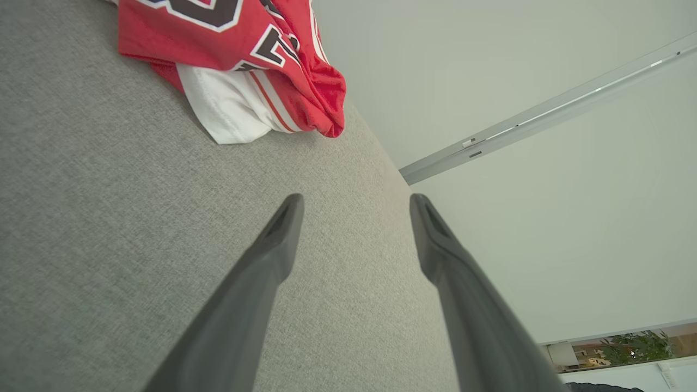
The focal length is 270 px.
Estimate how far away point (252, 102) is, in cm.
19.9
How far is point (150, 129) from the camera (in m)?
0.163
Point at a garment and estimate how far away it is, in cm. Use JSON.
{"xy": [233, 37], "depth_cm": 15.7}
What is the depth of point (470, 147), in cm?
76.8
